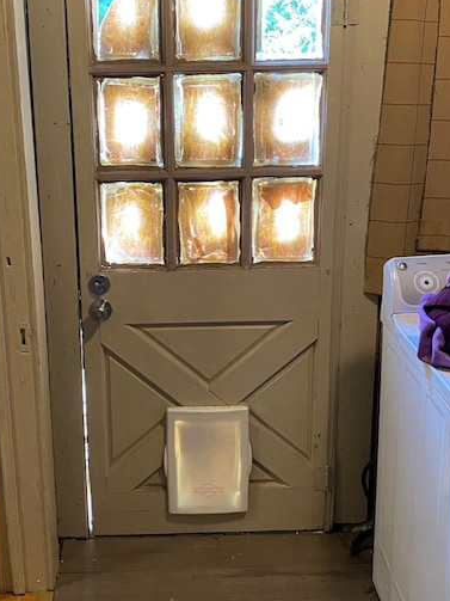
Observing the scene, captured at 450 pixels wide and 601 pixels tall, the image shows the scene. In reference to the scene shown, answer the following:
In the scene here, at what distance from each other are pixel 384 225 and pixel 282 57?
59 centimetres

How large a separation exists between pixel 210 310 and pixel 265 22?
888 mm

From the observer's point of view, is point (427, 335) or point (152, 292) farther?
point (152, 292)

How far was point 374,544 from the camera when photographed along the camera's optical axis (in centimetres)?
238

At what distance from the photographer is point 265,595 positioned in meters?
2.36

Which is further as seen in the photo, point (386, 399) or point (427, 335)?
point (386, 399)

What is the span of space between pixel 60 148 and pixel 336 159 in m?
0.82

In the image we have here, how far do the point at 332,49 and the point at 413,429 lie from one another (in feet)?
3.54

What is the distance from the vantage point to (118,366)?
2.43 metres

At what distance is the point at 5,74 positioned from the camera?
6.15ft

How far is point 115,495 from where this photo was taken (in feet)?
8.42

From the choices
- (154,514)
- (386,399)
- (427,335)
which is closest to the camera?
(427,335)

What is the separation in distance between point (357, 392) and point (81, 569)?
1060 mm

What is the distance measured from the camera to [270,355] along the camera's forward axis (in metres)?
2.45

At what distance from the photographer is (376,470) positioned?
250 cm

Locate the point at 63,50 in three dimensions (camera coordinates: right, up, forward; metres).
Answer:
(-0.46, 0.72, 2.10)

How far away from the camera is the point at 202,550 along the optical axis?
2556 millimetres

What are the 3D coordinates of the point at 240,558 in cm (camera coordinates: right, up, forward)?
(5, -84, 252)

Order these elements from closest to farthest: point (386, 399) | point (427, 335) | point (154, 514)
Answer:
point (427, 335), point (386, 399), point (154, 514)

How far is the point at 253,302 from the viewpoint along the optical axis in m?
2.39

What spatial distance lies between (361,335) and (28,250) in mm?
1089

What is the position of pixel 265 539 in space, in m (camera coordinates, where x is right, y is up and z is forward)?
(0.14, -0.81, 2.61)
